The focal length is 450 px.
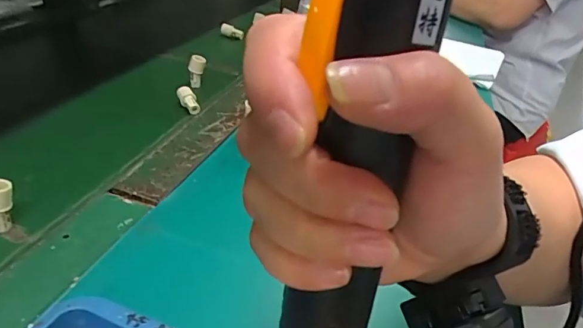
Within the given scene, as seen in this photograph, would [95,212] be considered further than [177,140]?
No

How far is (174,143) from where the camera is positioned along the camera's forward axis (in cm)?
47.4

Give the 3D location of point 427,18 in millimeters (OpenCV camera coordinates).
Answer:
(36, -39, 122)

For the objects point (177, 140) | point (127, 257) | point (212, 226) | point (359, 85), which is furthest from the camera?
point (177, 140)

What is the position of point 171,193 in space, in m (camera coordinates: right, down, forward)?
(-0.107, 0.026, 0.403)

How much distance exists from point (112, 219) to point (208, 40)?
498mm

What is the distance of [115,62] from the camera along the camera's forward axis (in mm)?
878

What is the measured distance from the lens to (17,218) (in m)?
0.37

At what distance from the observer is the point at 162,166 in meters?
0.44

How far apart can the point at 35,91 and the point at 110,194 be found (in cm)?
50.1

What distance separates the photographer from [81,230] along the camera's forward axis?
35.5 cm

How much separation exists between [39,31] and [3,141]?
383mm

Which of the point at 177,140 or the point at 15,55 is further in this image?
the point at 15,55

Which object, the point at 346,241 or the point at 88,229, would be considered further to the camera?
the point at 88,229

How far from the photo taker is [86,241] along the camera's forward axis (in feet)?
1.14

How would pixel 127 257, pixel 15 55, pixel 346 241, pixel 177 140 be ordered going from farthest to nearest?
pixel 15 55
pixel 177 140
pixel 127 257
pixel 346 241

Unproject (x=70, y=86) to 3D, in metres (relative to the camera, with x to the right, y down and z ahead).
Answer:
(-0.401, -0.141, 0.826)

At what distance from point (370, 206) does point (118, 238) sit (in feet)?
0.91

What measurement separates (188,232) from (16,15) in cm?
59.0

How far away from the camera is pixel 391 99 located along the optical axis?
0.11m

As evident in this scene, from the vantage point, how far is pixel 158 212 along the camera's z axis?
1.243 ft

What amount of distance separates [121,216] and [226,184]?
9.5 centimetres

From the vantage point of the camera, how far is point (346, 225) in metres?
0.13
